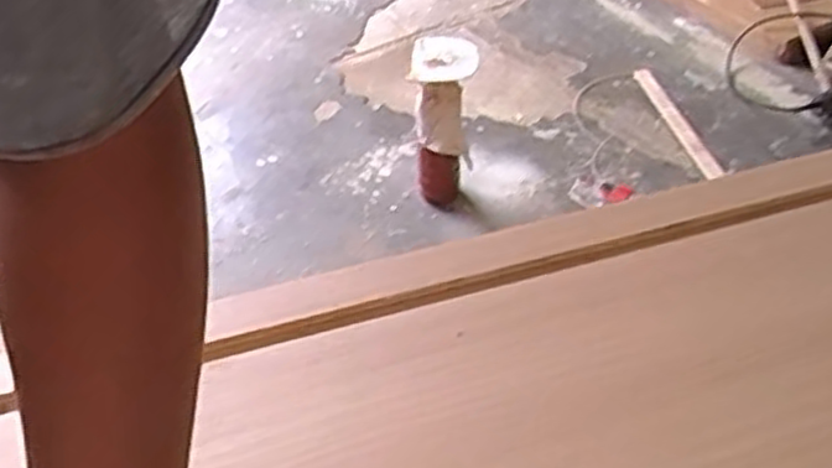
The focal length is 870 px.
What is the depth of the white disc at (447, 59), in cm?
158.7
